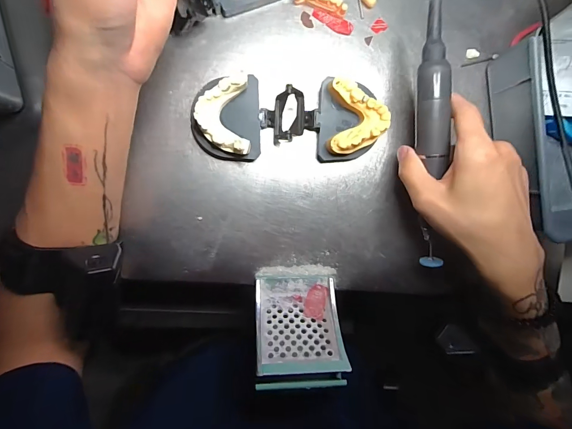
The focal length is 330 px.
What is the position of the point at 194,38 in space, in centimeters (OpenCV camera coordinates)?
(-8.0, -15.4, 28.6)

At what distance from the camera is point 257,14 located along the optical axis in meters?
0.29

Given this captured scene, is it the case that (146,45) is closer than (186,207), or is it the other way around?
(146,45)

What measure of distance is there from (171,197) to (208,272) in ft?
0.25

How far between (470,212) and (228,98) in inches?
8.26

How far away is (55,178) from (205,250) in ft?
0.44

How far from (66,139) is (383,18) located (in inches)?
11.25

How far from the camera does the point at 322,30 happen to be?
300 mm

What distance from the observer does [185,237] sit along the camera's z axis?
0.30 meters

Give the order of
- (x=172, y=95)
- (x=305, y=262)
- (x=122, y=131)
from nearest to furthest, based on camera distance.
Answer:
(x=122, y=131) → (x=172, y=95) → (x=305, y=262)

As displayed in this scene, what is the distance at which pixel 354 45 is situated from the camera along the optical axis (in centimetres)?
30.4

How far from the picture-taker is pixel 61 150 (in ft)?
0.67

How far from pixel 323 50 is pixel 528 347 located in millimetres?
312

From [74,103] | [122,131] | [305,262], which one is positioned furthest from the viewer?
[305,262]

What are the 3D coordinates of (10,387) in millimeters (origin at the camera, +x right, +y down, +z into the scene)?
(-209, 131, 247)

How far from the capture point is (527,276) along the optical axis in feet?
0.78

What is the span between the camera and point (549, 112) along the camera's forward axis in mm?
275

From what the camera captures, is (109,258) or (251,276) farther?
(251,276)

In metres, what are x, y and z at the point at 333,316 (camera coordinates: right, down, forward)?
(0.043, 0.093, 0.297)

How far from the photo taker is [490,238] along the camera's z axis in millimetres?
235

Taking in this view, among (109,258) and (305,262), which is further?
(305,262)

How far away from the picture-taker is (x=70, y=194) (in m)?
0.21

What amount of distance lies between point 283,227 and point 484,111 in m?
0.23
